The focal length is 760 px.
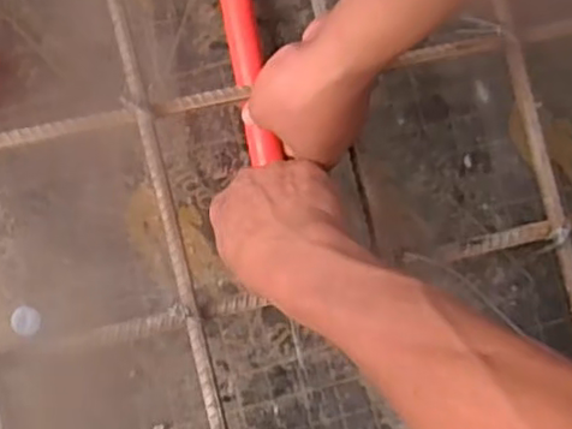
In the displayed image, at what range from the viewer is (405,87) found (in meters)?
0.648

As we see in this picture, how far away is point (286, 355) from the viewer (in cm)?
61.3

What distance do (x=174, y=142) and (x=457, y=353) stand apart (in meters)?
0.313

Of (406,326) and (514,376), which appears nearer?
(514,376)

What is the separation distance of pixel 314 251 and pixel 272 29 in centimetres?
25.2

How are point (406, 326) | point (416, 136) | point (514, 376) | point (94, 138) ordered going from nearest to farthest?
point (514, 376)
point (406, 326)
point (94, 138)
point (416, 136)

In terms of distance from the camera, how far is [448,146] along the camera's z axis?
25.66 inches

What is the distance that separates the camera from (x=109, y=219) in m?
0.585

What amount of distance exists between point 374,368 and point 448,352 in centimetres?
4.4

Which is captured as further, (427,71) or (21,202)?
(427,71)

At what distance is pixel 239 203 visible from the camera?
0.511m

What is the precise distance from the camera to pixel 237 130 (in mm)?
615

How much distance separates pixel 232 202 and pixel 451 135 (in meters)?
0.228

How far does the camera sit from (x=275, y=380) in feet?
2.006

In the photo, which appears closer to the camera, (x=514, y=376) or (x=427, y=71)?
(x=514, y=376)

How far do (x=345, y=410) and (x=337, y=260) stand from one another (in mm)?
222

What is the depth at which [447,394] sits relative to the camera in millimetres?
357

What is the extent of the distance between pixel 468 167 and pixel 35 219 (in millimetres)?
355

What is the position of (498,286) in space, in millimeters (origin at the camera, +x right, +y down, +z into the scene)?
(173, 59, 649)

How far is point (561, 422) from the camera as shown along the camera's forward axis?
12.69 inches

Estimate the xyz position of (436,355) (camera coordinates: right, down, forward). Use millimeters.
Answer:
(71, 66, 371)

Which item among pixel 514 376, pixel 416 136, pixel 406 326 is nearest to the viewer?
pixel 514 376

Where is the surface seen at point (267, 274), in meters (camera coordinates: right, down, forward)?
(-0.012, 0.036, 0.464)
